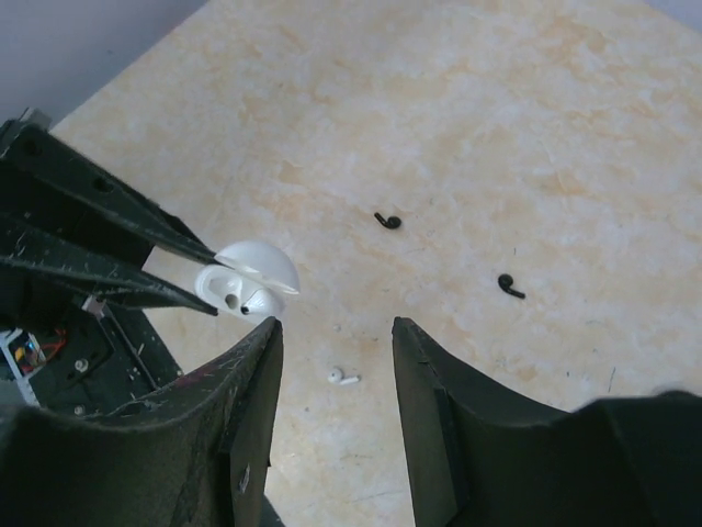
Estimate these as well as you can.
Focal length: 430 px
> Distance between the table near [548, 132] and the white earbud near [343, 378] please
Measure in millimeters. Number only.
359
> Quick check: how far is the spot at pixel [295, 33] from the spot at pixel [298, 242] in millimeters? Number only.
312
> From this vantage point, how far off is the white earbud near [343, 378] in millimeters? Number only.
448
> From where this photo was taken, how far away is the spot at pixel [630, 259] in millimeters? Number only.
433
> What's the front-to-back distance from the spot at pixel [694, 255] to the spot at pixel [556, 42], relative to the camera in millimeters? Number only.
97
